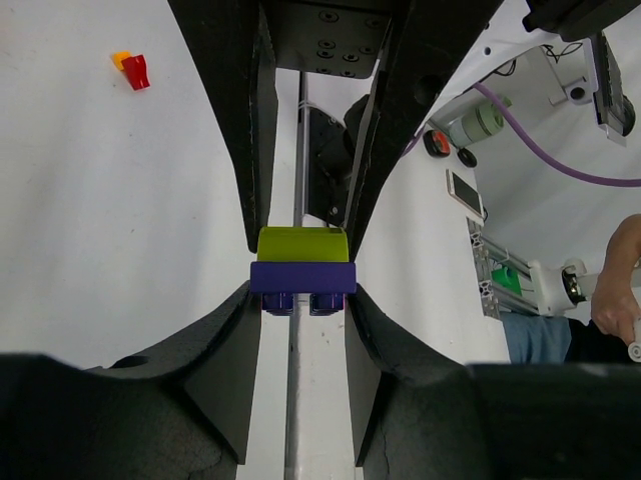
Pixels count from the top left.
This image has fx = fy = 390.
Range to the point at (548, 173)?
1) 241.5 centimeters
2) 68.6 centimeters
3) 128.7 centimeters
3)
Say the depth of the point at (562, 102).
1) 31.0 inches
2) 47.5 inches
1)
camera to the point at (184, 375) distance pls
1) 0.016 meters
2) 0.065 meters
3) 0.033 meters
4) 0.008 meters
2)
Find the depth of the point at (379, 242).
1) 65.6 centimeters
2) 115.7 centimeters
1)
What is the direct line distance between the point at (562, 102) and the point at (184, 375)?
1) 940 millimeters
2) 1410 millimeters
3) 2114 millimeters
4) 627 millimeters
1)
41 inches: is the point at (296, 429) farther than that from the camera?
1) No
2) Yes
1)
